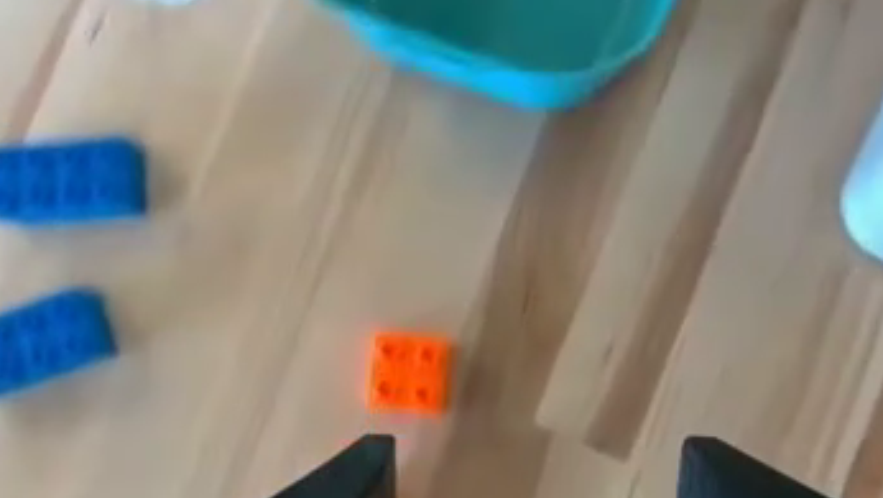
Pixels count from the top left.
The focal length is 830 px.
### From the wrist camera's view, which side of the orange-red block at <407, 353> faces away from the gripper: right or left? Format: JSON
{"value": "left"}

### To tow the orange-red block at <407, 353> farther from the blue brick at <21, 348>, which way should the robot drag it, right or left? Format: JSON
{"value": "right"}

